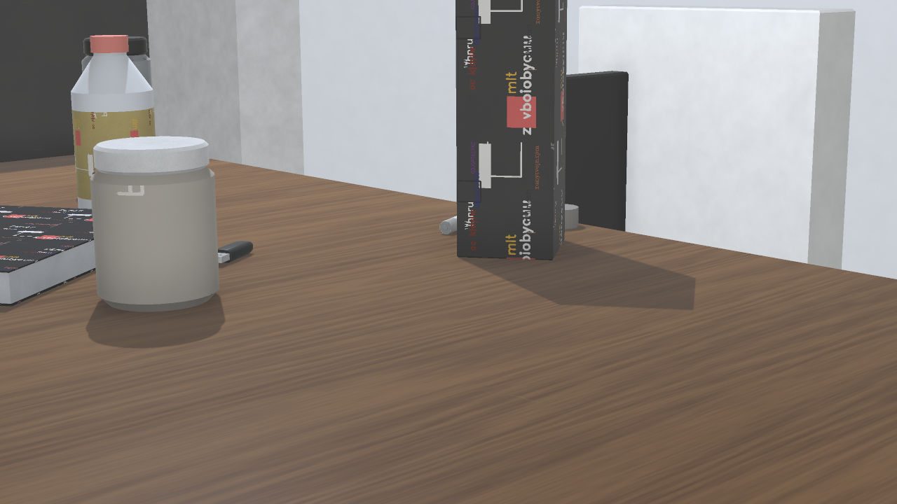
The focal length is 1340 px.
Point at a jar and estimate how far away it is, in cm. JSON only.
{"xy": [154, 223], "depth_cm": 77.2}
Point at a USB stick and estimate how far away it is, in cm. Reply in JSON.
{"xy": [234, 250], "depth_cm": 92.1}
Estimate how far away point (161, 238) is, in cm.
77.5
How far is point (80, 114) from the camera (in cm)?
107.5
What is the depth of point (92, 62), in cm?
108.0
